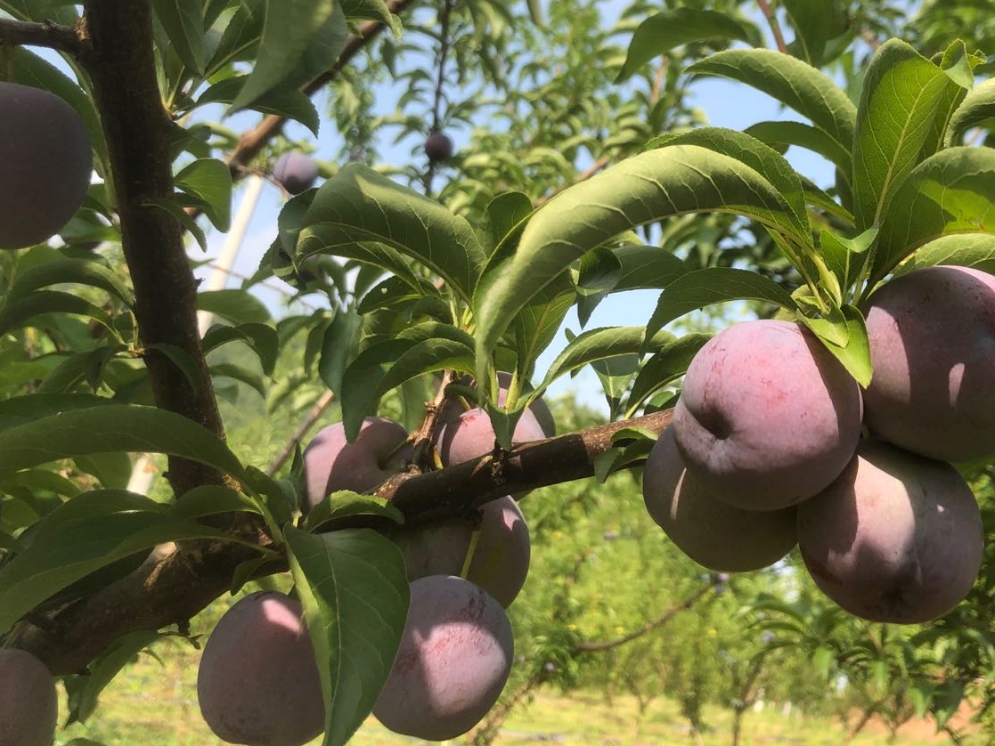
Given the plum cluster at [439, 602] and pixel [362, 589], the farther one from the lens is the plum cluster at [439, 602].
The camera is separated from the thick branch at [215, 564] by 40.3cm.
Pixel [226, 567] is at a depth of 40.4cm.
